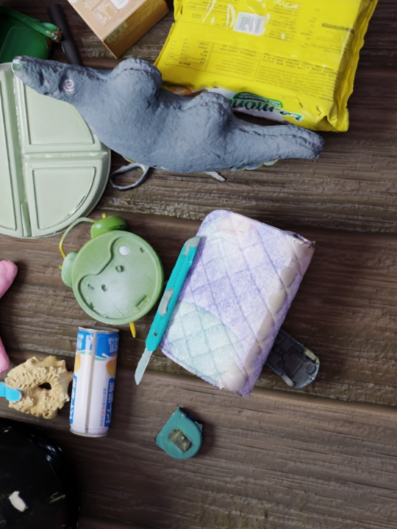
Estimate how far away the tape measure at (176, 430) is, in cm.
84.2
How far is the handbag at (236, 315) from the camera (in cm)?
79.0
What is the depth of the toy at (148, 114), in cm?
78.5
